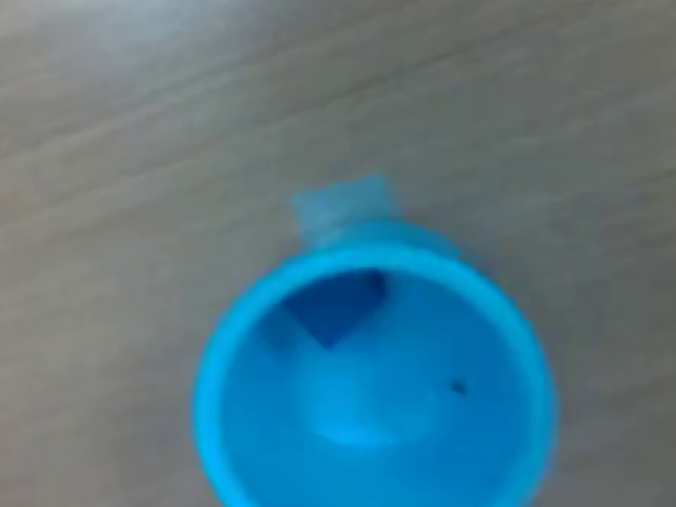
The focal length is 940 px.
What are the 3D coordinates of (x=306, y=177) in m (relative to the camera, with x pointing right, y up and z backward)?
(-0.011, 0.026, -0.318)

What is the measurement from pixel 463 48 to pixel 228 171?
0.09 m

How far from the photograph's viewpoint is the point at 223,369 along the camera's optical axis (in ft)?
0.87

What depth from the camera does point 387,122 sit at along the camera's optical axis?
1.020ft

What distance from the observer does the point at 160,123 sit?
0.32 m

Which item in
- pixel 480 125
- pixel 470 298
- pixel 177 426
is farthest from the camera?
pixel 177 426

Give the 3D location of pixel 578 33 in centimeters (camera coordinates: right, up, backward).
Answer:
(7.7, 7.1, -30.0)

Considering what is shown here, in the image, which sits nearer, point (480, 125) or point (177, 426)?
point (480, 125)

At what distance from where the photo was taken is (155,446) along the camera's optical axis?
1.146 feet

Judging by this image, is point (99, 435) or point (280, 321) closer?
point (280, 321)

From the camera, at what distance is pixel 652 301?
32.4cm

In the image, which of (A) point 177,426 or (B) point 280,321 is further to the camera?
(A) point 177,426

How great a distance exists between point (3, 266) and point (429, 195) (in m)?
0.15

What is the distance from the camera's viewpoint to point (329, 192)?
319mm

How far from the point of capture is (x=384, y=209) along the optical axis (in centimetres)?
31.9

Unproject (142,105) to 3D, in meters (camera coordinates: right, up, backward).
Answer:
(-0.065, 0.050, -0.314)

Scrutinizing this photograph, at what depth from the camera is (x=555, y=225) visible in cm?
31.8

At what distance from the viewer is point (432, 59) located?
304 mm

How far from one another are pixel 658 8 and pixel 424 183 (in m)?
0.09

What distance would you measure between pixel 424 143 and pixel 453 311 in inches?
2.27

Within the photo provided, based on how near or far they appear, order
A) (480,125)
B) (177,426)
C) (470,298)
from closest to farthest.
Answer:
(470,298), (480,125), (177,426)

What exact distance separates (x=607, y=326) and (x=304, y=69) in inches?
5.38
